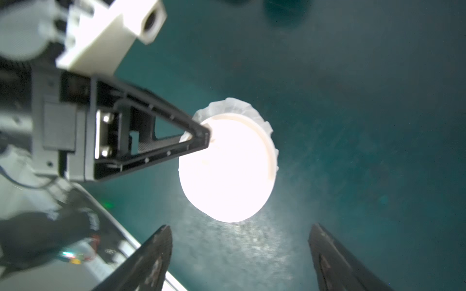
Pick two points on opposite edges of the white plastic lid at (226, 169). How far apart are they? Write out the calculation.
Actual size ~ 10.0 cm
Endpoints: (211, 217), (249, 104)
Size in the image = sqrt((249 - 211)**2 + (217 - 104)**2) = 119 px
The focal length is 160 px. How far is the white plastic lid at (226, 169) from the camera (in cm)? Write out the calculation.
Depth = focal length * actual size / size in the image = 160 * 10.0 / 119 = 13.4 cm
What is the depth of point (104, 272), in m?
0.369
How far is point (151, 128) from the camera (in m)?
0.122
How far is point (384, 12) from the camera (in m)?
0.283
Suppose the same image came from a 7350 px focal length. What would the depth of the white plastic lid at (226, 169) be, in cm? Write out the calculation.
Depth = focal length * actual size / size in the image = 7350 * 10.0 / 119 = 617.6 cm
